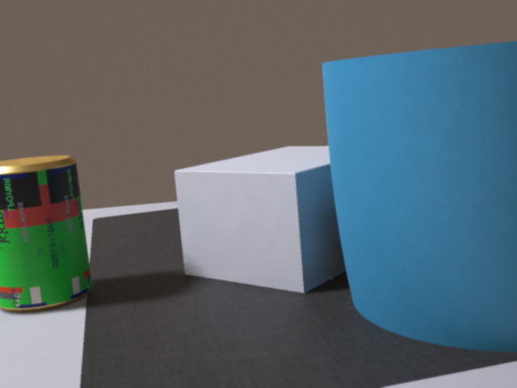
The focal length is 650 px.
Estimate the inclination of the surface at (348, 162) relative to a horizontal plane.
88°.
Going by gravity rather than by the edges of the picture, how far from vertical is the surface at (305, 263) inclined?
1°.
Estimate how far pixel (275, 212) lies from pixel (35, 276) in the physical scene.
18.3 cm.
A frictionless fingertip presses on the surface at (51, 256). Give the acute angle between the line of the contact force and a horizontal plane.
0°.
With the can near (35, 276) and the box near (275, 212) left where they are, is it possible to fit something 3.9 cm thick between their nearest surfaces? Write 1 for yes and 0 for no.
1
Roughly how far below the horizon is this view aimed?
9°.
